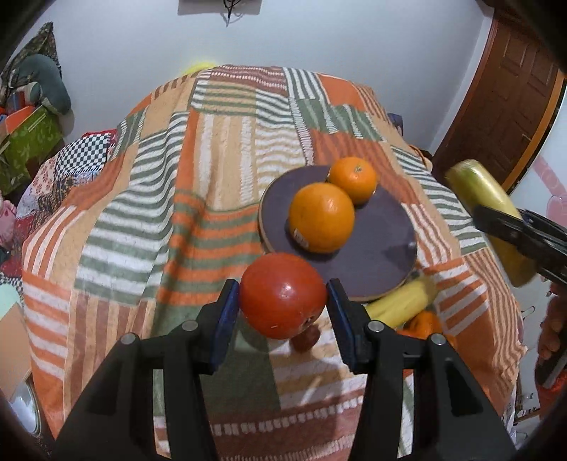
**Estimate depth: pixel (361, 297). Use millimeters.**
189 millimeters

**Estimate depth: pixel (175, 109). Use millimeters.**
286 millimeters

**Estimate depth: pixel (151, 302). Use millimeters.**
141 millimeters

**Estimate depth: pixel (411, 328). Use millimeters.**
163 millimeters

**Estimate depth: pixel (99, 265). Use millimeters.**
155 millimeters

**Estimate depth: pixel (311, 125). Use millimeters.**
374 millimeters

